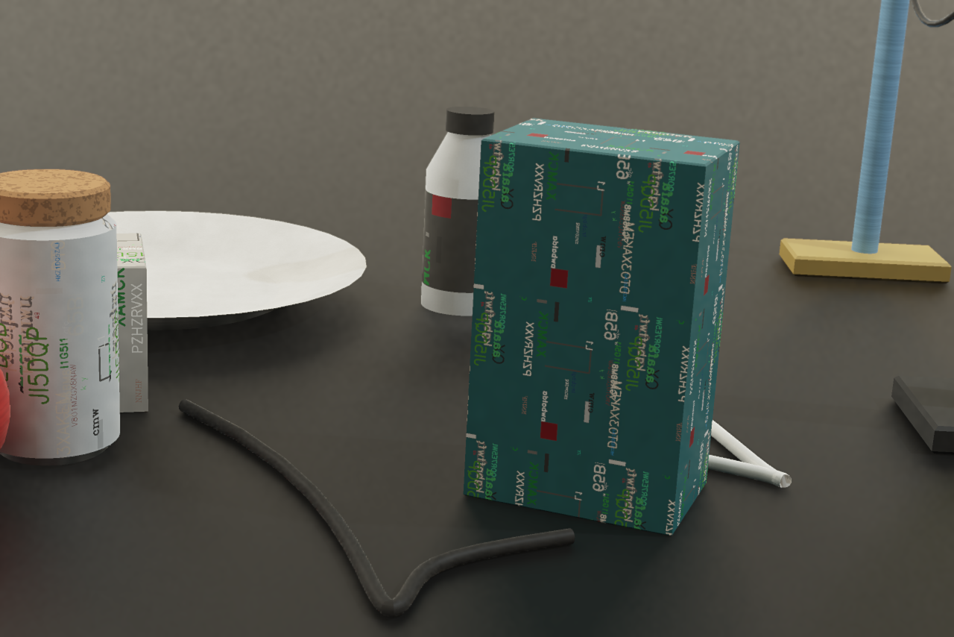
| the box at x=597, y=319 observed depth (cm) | 66 |
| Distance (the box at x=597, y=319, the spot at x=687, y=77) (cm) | 153 |
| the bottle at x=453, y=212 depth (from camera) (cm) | 97 |
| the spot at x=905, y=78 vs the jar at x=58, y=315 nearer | jar at x=58, y=315 |
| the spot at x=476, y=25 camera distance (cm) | 265 |
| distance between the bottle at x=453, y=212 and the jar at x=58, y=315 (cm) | 33 |
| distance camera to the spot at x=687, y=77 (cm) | 214 |
